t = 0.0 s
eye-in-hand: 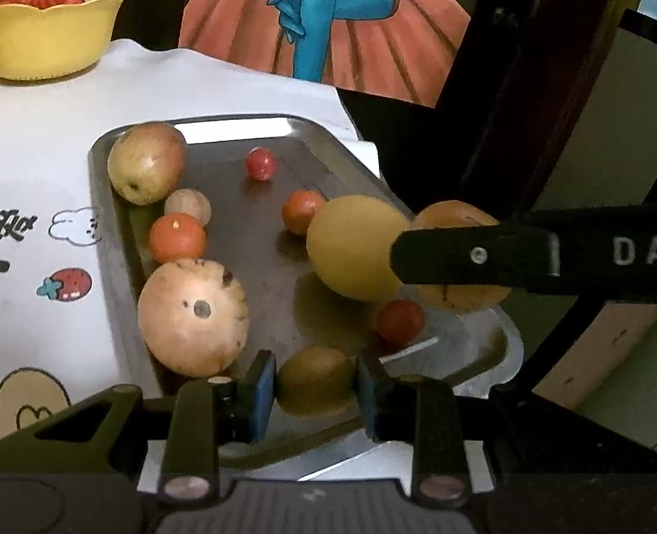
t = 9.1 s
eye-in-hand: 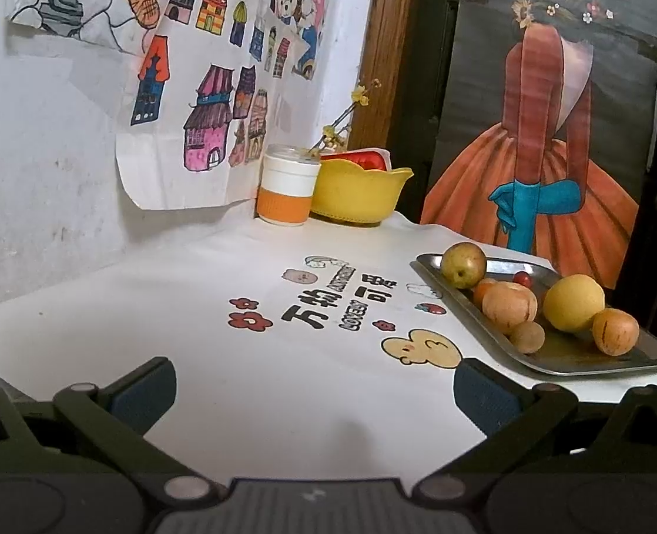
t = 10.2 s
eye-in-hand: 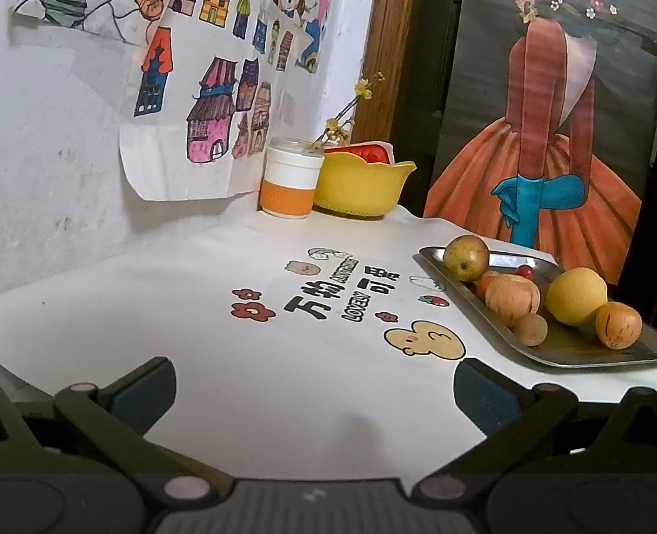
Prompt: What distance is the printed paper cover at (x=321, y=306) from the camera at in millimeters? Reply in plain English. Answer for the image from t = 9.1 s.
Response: The picture puts the printed paper cover at (x=321, y=306) at a depth of 354 millimeters.

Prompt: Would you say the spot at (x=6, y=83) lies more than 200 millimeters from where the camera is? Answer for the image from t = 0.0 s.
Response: yes

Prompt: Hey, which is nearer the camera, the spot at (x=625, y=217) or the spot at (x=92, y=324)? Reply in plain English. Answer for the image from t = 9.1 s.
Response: Of the spot at (x=625, y=217) and the spot at (x=92, y=324), the camera is closer to the spot at (x=92, y=324).

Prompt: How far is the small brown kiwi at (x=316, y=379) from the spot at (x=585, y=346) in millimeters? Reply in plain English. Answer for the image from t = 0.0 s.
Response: The segment joining the small brown kiwi at (x=316, y=379) and the spot at (x=585, y=346) has a length of 778 millimeters.

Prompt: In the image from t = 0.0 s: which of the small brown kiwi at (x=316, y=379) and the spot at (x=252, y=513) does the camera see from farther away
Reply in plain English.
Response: For the small brown kiwi at (x=316, y=379) versus the spot at (x=252, y=513), the deeper object is the small brown kiwi at (x=316, y=379).

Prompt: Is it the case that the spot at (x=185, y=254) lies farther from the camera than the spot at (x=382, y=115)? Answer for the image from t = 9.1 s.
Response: no

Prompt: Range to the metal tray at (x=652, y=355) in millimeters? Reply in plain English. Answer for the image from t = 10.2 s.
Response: The distance between the camera and the metal tray at (x=652, y=355) comes out to 307 millimeters.

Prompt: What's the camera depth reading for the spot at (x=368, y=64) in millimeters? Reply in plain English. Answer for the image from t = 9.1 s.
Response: Relative to the camera, the spot at (x=368, y=64) sits at a depth of 803 millimeters.

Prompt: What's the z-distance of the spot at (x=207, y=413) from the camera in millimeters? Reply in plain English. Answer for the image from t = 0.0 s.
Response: The spot at (x=207, y=413) has a depth from the camera of 86 millimeters.

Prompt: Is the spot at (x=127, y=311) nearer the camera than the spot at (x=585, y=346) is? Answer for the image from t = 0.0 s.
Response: yes

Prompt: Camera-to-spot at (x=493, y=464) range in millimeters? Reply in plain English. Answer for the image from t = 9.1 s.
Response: The distance between the lens and the spot at (x=493, y=464) is 66 millimeters.

